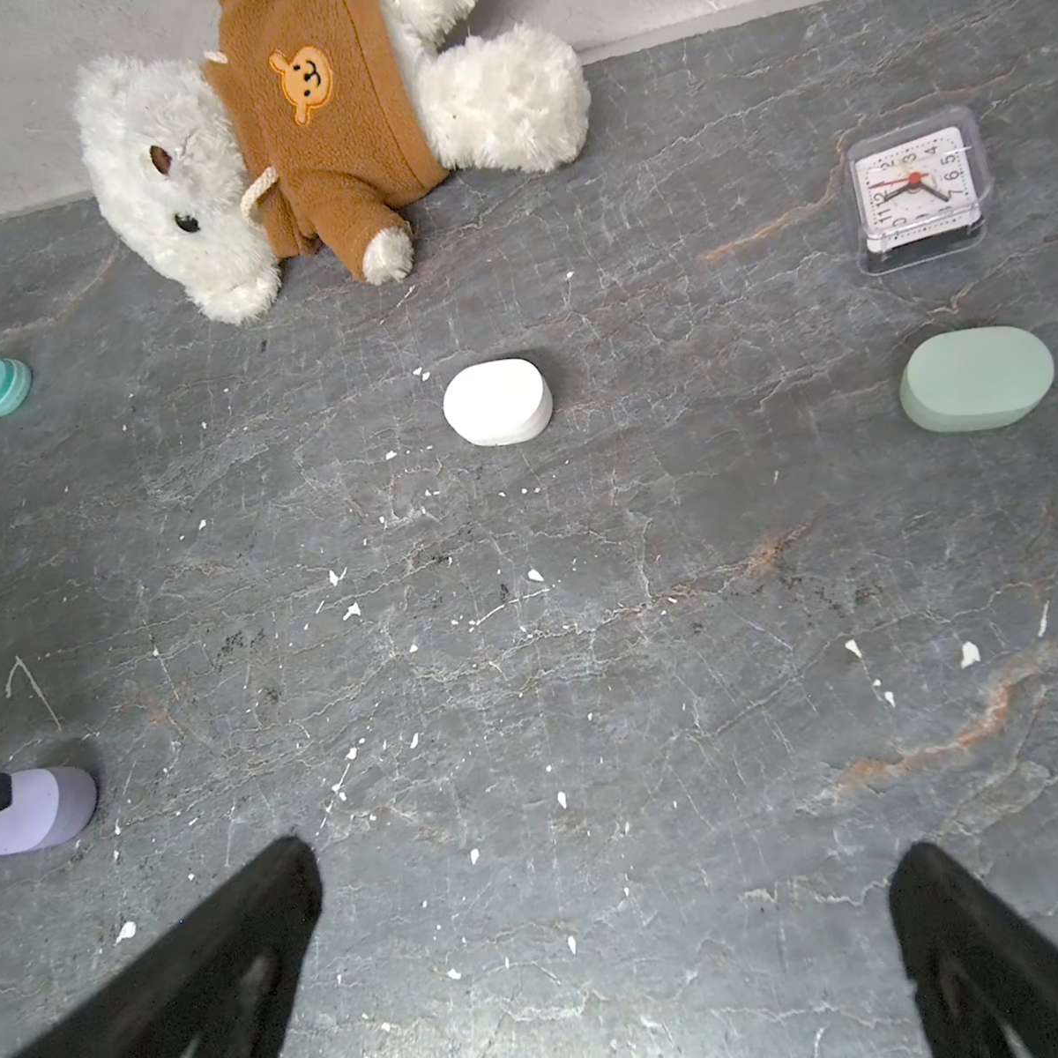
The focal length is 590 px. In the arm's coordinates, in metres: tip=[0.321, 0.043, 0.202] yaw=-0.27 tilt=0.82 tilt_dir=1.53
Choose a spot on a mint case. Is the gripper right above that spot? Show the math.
Mint case: pixel (977, 377)
Where the gripper would land: (701, 787)
Gap right in the image ≈ 0.135 m
Gap up in the image ≈ 0.164 m
Image right, in the arm's axes = (cos(yaw), sin(yaw)) = (cos(-0.27), sin(-0.27)) = (0.964, -0.267)
Image up, in the arm's axes = (-sin(yaw), cos(yaw)) = (0.267, 0.964)
Move = gap right * image right + gap up * image up = 0.135 * (0.964, -0.267) + 0.164 * (0.267, 0.964) = (0.174, 0.122) m
Target = tip + move = (0.321, 0.043) + (0.174, 0.122) = (0.495, 0.165) m
Distance to move = sqrt(0.174^2 + 0.122^2) = 0.213 m
Lined up (within 0.02 m)? 0.213 >= 0.02, so no
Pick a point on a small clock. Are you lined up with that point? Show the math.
Small clock: pixel (918, 192)
Where the gripper would land: (701, 787)
Gap right in the image ≈ 0.126 m
Gap up in the image ≈ 0.265 m
Image right, in the arm's axes = (cos(yaw), sin(yaw)) = (cos(-0.27), sin(-0.27)) = (0.964, -0.267)
Image up, in the arm's axes = (-sin(yaw), cos(yaw)) = (0.267, 0.964)
Move = gap right * image right + gap up * image up = 0.126 * (0.964, -0.267) + 0.265 * (0.267, 0.964) = (0.192, 0.222) m
Target = tip + move = (0.321, 0.043) + (0.192, 0.222) = (0.513, 0.265) m
Distance to move = sqrt(0.192^2 + 0.222^2) = 0.294 m
Lined up (within 0.02 m)? 0.294 >= 0.02, so no
